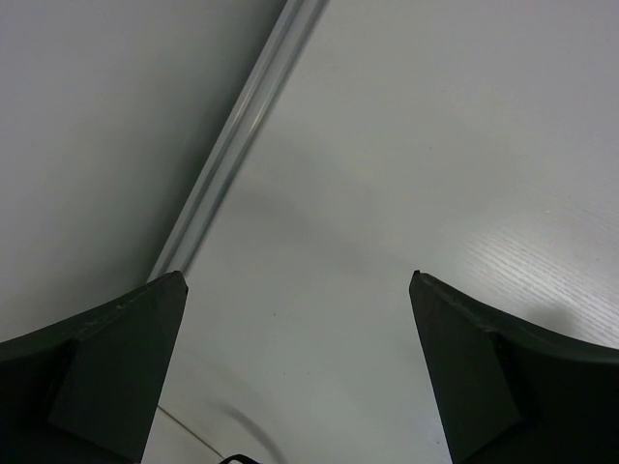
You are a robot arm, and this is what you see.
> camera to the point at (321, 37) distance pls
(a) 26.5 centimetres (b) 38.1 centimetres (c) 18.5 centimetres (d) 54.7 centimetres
b
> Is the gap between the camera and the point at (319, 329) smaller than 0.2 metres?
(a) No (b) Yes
a
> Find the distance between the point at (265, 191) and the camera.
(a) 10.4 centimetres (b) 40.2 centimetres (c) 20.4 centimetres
b
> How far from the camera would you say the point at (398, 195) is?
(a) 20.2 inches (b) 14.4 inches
b
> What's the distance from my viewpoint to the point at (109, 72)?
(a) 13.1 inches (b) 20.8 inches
a
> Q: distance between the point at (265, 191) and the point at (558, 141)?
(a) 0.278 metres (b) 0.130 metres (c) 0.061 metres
a
